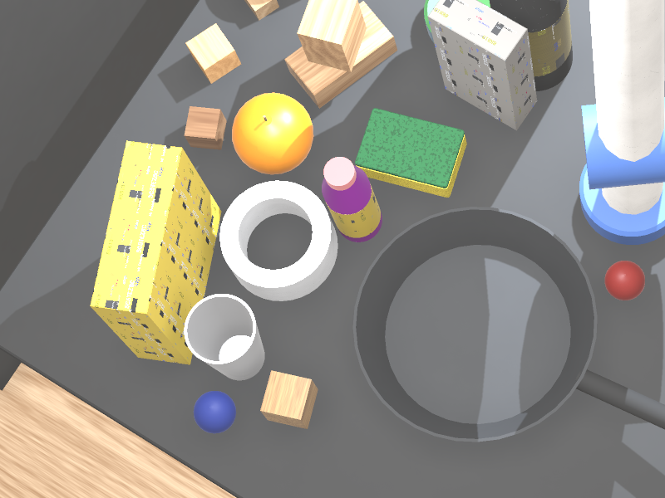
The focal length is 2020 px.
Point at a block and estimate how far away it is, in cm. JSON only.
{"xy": [289, 399], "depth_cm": 199.2}
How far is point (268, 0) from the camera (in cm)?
214.8
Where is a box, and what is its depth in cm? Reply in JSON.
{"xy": [485, 59], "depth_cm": 194.6}
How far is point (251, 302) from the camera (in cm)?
207.3
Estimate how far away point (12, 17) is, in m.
2.306
